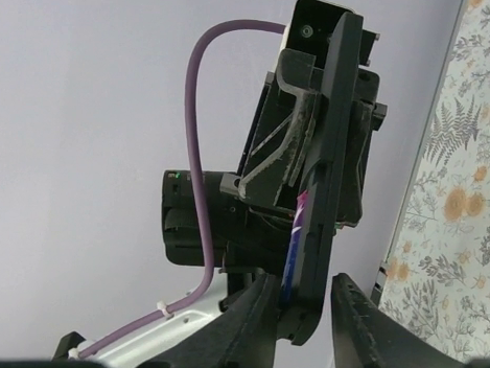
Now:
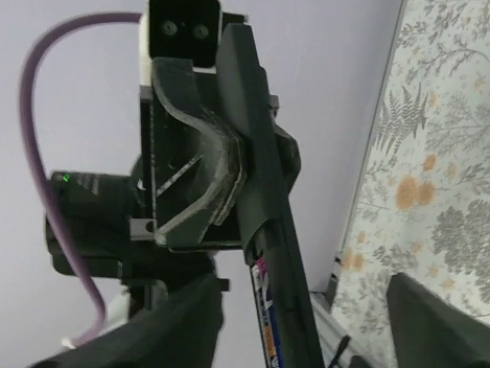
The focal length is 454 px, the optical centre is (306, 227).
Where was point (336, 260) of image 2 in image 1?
[381, 270]
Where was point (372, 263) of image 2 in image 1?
[417, 274]
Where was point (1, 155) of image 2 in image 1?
[72, 154]
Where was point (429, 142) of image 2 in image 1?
[481, 154]
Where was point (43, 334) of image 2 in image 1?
[98, 324]
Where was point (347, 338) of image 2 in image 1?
hidden
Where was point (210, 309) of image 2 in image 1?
on the gripper
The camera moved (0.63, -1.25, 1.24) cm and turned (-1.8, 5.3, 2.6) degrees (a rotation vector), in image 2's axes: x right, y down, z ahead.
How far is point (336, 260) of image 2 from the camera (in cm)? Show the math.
Same point in image 1: (381, 270)
Lens distortion: small
Without the rotation = (381, 270) rotated by (1.8, -5.3, -2.6) degrees = (340, 253)
Shift in y = 253 - 260 = -7 px, too small to triangulate
Depth by eye ~ 79.4 cm
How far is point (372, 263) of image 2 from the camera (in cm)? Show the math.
Same point in image 1: (417, 274)
Lens distortion: small
Without the rotation = (417, 274) rotated by (1.8, -5.3, -2.6) degrees = (375, 255)
Shift in y = 255 - 263 = -8 px, too small to triangulate
Depth by eye ~ 64.6 cm
